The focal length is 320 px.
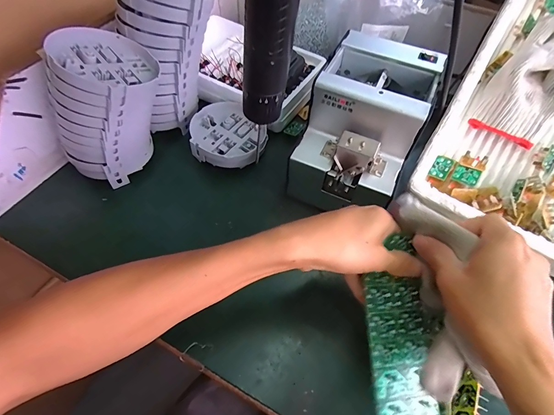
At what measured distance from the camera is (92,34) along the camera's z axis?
0.34 meters

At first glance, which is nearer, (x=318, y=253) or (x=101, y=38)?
(x=318, y=253)

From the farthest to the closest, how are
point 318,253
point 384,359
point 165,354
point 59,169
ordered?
point 165,354 → point 59,169 → point 384,359 → point 318,253

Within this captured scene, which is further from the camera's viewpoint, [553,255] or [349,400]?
[349,400]

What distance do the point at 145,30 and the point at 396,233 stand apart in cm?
35.6

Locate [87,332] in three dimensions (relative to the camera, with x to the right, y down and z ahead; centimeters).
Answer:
(-13.0, 8.6, 21.8)

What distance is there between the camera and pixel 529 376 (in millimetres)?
182

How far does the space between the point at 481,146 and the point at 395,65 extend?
16.1 cm

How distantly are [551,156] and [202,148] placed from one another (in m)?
0.44

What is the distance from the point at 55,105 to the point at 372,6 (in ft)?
1.44

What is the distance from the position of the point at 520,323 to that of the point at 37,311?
0.31 m

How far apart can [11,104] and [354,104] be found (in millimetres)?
370

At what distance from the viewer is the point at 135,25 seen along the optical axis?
36.9cm

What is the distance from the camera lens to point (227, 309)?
1.211ft

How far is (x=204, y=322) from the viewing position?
1.192 feet

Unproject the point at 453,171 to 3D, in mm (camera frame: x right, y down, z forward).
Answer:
(223, -45, 403)

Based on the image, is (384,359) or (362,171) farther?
(362,171)

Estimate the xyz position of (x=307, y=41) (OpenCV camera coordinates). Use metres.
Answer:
(0.051, -0.280, 0.536)

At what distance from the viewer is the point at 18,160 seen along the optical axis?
37.6 centimetres

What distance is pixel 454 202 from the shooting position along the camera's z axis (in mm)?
354

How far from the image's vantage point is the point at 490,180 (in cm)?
40.4

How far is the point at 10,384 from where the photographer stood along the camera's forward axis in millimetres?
202

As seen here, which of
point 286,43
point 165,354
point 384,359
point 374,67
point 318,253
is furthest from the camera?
point 165,354
